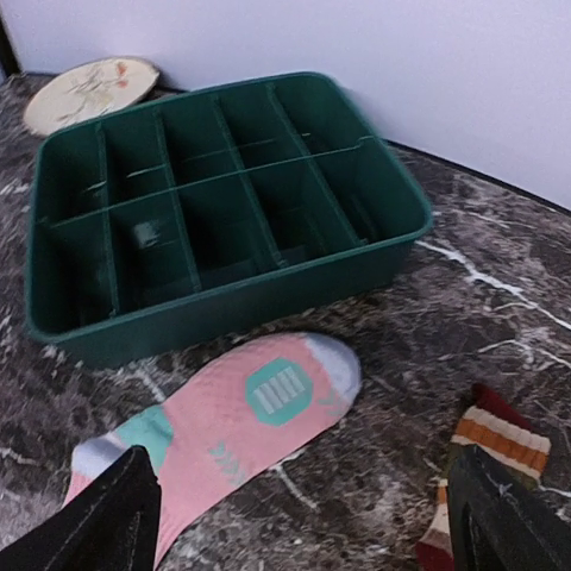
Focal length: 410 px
Input: State the distance between the gripper fingertips and the green divided tray at pixel (209,213).
a. 11.4 inches
b. 5.8 inches
Output: a. 11.4 inches
Input: What is the depth gap between the gripper fingertips and the pink sock at pixel (259,401), along the approach direction only?
a. 6.5 inches
b. 1.8 inches
c. 3.4 inches
d. 1.0 inches
Output: a. 6.5 inches
Input: How far across, left or right, is the pink sock at pixel (259,401) from the jaws?
a. left 1.2 inches
b. right 1.2 inches
Output: a. left 1.2 inches
